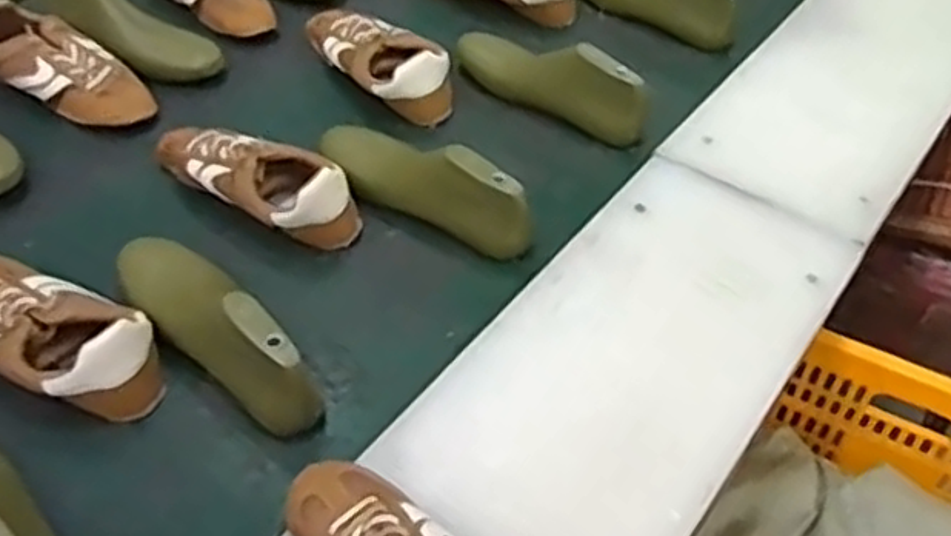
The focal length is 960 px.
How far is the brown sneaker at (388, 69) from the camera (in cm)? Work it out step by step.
Edges: (313, 16), (452, 112)
Actual size across the line of sight ≈ 21.0 cm
Apparent size = √((452 − 313)² + (112 − 16)²) = 169 px
Distance from the camera = focal length × actual size ÷ apparent size = 960 × 21.0 ÷ 169 = 119.3 cm
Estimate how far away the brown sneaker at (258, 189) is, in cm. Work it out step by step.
Edges: (163, 134), (362, 228)
Actual size across the line of sight ≈ 23.2 cm
Apparent size = √((362 − 163)² + (228 − 134)²) = 220 px
Distance from the camera = focal length × actual size ÷ apparent size = 960 × 23.2 ÷ 220 = 101.2 cm
